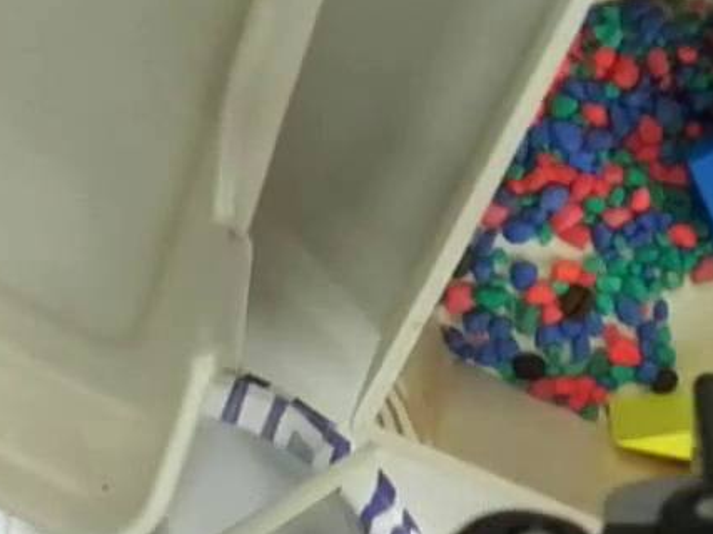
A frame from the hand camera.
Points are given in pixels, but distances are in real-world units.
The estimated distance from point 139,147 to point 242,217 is 0.041 meters.
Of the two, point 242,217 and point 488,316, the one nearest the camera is point 242,217.
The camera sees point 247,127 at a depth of 0.260 meters.
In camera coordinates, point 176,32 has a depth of 0.281 meters.
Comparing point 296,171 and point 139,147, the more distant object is point 296,171.
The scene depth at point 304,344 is 0.353 meters.
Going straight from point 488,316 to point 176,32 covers 0.110 meters.
